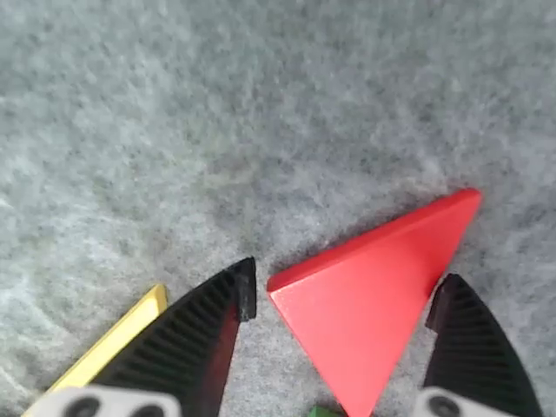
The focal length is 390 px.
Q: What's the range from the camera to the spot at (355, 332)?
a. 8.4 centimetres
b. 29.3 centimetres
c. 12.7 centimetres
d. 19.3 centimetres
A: c
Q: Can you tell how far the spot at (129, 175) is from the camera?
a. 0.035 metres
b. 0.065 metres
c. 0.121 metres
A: c
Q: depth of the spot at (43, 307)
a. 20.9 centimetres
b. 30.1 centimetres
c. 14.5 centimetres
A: c
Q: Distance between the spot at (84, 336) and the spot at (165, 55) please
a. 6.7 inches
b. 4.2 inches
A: b
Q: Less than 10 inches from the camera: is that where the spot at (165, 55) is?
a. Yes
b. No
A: a
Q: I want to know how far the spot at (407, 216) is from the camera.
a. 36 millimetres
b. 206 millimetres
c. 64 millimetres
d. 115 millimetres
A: d
